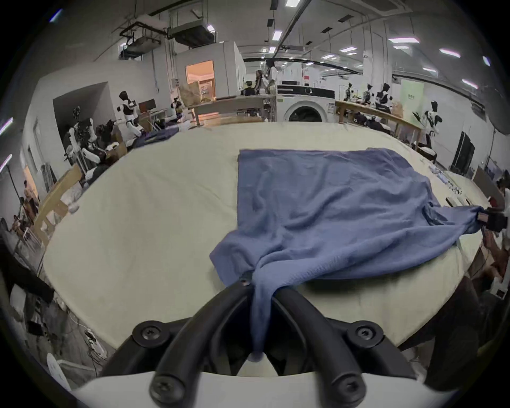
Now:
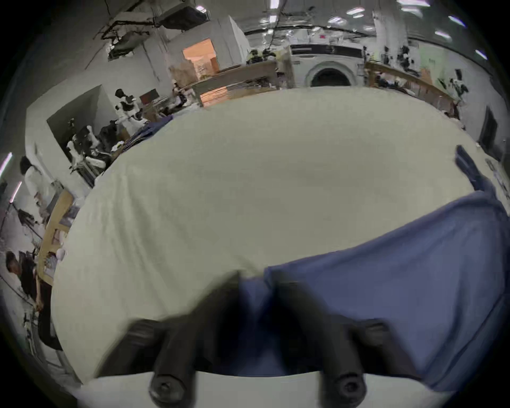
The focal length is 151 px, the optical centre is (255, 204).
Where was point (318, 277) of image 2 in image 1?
[259, 181]
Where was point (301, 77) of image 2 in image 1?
[281, 112]
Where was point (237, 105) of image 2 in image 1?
[231, 129]
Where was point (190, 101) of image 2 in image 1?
[185, 118]
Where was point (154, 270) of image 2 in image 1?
[192, 188]
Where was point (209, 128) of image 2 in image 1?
[214, 141]
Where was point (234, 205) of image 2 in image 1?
[231, 169]
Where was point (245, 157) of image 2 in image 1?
[236, 155]
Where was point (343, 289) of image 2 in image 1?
[268, 184]
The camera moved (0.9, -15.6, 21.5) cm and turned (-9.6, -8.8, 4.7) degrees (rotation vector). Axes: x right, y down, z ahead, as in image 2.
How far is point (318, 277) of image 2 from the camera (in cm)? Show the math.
Same point in image 1: (259, 181)
Lens distortion: too large to triangulate
Estimated depth ≈ 9.2 cm
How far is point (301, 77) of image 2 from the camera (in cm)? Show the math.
Same point in image 1: (281, 112)
Lens distortion: too large to triangulate
Estimated depth ≈ 80.3 cm
